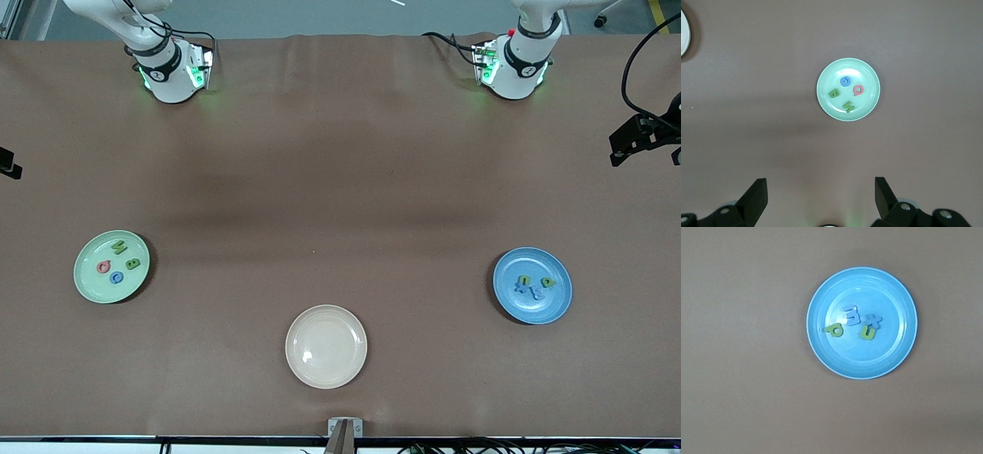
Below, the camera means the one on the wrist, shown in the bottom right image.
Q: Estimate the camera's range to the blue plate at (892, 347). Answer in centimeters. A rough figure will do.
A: Maybe 60 cm.
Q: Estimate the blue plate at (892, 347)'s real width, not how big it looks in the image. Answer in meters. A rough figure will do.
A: Probably around 0.20 m.
